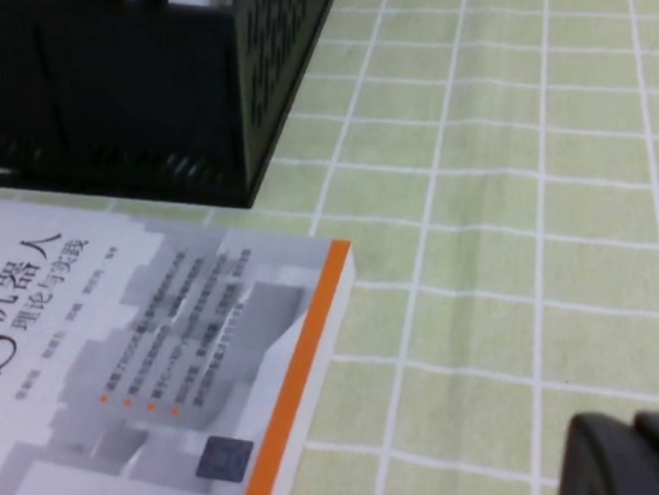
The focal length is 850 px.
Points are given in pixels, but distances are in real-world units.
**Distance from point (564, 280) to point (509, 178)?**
Somewhere around 69 millimeters.

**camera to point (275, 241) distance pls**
It's about 352 millimeters away.

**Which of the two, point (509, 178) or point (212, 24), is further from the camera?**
Farther: point (509, 178)

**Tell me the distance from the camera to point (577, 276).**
Approximately 359 millimeters.

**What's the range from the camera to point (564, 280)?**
That's 358 millimeters.

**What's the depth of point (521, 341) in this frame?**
334 millimeters, roughly.

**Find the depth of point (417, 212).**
Around 392 millimeters.

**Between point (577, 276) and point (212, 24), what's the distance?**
The distance is about 179 millimeters.

